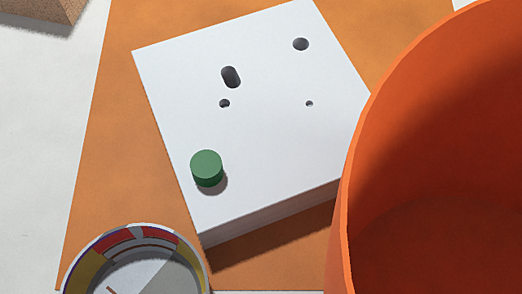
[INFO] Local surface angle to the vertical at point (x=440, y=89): 4°
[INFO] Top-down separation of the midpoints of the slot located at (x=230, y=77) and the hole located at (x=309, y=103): 2 inches
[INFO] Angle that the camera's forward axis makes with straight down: 28°
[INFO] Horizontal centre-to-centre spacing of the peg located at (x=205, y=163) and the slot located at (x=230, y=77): 3 inches
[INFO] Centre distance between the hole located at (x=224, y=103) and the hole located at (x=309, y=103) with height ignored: 2 inches
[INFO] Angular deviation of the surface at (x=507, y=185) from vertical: 7°
